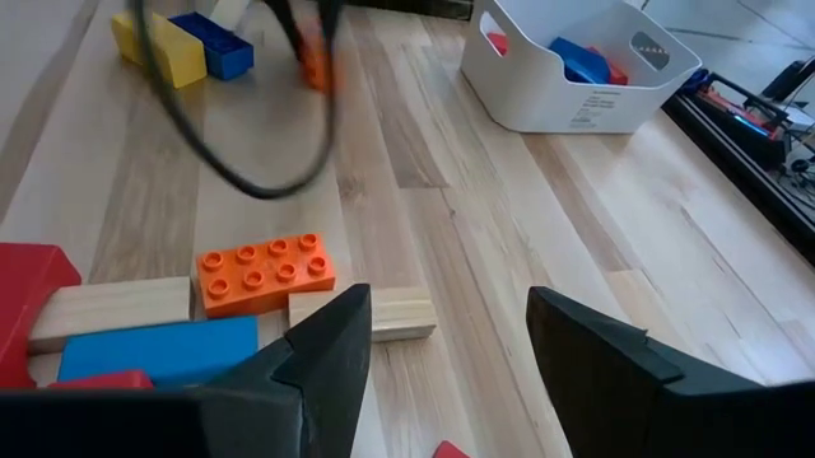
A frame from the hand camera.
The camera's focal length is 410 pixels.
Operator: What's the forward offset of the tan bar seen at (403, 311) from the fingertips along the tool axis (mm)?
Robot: 94 mm
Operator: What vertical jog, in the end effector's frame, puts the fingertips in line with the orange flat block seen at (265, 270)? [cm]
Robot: 3.6 cm down
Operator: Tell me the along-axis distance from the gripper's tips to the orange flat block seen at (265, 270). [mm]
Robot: 93 mm
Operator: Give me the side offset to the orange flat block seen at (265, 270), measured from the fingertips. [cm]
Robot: 8.6 cm to the left
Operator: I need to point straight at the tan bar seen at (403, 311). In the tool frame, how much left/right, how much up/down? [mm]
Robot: 16 mm to the left / 60 mm down
